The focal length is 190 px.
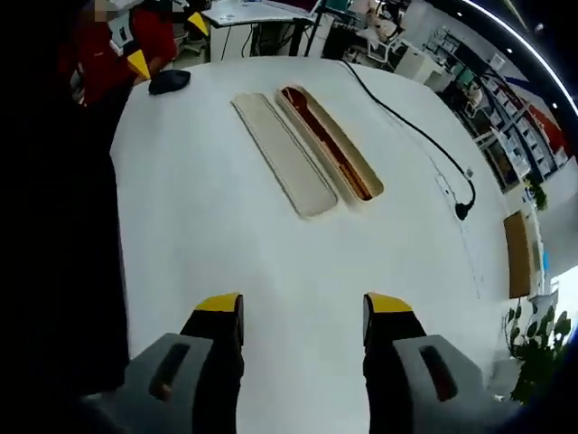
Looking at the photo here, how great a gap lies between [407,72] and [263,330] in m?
3.598

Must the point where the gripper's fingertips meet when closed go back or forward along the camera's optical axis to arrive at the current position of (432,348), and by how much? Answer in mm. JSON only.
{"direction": "back", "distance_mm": 84}

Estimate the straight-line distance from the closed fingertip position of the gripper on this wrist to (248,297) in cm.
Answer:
8.0

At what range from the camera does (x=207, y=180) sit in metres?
0.208

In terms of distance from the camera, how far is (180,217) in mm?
184

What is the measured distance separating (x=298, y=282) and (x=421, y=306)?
0.185 meters

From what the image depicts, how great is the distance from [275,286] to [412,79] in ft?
11.544

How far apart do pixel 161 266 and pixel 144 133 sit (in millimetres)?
217

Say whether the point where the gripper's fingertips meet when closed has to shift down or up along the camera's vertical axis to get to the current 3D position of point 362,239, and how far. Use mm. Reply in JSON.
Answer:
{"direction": "up", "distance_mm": 22}

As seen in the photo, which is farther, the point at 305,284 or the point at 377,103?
the point at 377,103

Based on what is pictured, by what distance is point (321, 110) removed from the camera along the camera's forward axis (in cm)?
27.8

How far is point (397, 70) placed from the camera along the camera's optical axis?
2.226m

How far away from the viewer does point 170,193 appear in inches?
7.47

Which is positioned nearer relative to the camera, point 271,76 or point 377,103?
point 271,76

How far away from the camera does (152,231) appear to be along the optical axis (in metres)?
0.168

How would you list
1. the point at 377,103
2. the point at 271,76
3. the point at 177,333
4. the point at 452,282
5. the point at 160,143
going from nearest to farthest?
1. the point at 177,333
2. the point at 160,143
3. the point at 452,282
4. the point at 271,76
5. the point at 377,103

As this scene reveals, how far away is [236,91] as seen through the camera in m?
0.284

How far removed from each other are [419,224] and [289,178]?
21.0 centimetres

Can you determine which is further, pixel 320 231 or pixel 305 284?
pixel 320 231

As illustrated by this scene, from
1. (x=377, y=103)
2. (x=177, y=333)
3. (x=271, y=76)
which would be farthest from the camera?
(x=377, y=103)

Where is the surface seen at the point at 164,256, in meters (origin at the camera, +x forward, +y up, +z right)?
(0.163, -0.047, -0.143)

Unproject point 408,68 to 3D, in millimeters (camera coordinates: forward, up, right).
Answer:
(2062, 2350, 1798)

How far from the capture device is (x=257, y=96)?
11.28 inches

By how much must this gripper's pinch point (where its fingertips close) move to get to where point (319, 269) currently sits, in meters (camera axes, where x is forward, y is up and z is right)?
(0.070, -0.007, 0.011)

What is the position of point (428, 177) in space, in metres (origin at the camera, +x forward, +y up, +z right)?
(0.308, 0.067, 0.254)

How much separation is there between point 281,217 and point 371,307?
0.478 feet

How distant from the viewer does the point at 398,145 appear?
0.320m
